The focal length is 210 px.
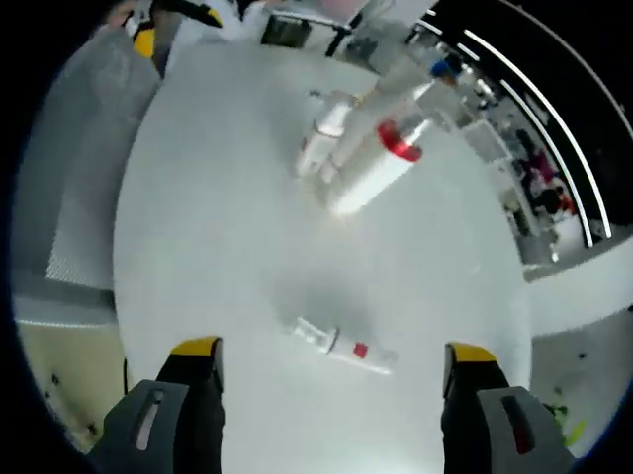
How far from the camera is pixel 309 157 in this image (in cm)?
21.1

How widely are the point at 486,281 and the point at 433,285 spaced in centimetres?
23.7

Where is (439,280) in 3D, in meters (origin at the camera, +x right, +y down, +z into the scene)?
(0.181, 0.056, 0.310)

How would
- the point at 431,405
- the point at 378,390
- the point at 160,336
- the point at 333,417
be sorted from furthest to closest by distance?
the point at 431,405 → the point at 378,390 → the point at 333,417 → the point at 160,336

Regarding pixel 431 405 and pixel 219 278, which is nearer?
pixel 219 278

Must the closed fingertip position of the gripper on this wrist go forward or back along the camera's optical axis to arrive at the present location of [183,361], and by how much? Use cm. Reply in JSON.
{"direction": "back", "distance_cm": 6.0}

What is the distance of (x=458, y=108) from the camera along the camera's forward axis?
1.718 m

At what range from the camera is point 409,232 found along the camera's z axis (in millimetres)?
310

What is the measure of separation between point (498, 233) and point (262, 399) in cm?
79.4

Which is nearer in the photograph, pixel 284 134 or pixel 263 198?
pixel 263 198

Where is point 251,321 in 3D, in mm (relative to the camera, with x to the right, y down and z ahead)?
(-72, 68, 176)

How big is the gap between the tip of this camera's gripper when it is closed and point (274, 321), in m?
0.087

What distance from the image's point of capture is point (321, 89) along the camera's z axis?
0.361 meters

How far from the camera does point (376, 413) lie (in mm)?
193

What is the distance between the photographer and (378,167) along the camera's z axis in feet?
0.560

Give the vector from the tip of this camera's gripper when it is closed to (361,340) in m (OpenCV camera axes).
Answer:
(0.024, 0.049, 0.090)

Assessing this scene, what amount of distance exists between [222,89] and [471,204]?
25.58 inches

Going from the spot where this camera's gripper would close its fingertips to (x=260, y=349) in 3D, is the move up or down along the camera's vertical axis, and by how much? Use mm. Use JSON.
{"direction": "down", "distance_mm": 39}

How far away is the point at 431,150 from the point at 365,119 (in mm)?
408

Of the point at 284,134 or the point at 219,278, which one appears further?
the point at 284,134

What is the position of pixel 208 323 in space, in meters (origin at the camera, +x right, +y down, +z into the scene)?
(-0.109, 0.068, 0.157)

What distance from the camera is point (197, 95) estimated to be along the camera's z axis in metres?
0.224

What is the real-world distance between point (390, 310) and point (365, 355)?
80 mm

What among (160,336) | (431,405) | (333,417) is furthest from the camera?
(431,405)

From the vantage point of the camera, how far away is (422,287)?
28.6 cm

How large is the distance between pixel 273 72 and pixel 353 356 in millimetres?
521

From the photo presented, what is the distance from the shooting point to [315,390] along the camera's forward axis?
177 millimetres
